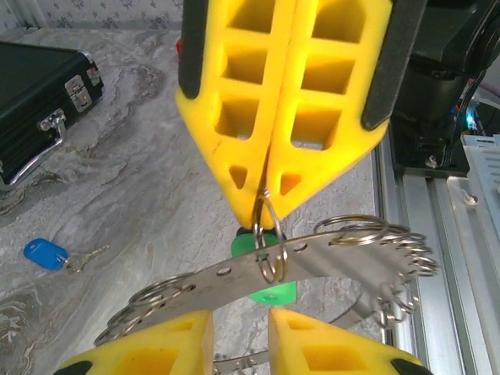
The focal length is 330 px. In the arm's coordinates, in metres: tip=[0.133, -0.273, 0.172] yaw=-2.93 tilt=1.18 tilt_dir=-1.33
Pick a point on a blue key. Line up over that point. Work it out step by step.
Blue key: pixel (48, 255)
Where the gripper would land: below the picture
Gap right in the picture ≈ -0.184 m
Gap up in the picture ≈ 0.129 m
Picture right, in the arm's axes = (cos(yaw), sin(yaw)) = (cos(-2.93), sin(-2.93)) = (-0.978, -0.210)
Picture up, in the arm's axes = (-sin(yaw), cos(yaw)) = (0.210, -0.978)
Move = gap right × picture right + gap up × picture up = -0.184 × (-0.978, -0.210) + 0.129 × (0.210, -0.978) = (0.207, -0.088) m
Target = tip + move = (0.133, -0.273) + (0.207, -0.088) = (0.340, -0.361) m
Length of the move = √(0.207² + (-0.088)²) = 0.225 m
Lined up already (within 0.02 m)? 0.225 ≥ 0.02, so no
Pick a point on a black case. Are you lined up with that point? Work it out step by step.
Black case: pixel (24, 93)
Where the gripper would land: below the picture
Gap right in the picture ≈ -0.245 m
Gap up in the picture ≈ 0.300 m
Picture right, in the arm's axes = (cos(yaw), sin(yaw)) = (cos(-2.93), sin(-2.93)) = (-0.978, -0.210)
Picture up, in the arm's axes = (-sin(yaw), cos(yaw)) = (0.210, -0.978)
Move = gap right × picture right + gap up × picture up = -0.245 × (-0.978, -0.210) + 0.300 × (0.210, -0.978) = (0.303, -0.242) m
Target = tip + move = (0.133, -0.273) + (0.303, -0.242) = (0.436, -0.515) m
Length of the move = √(0.303² + (-0.242)²) = 0.388 m
Lined up (within 0.02 m)? 0.388 ≥ 0.02, so no
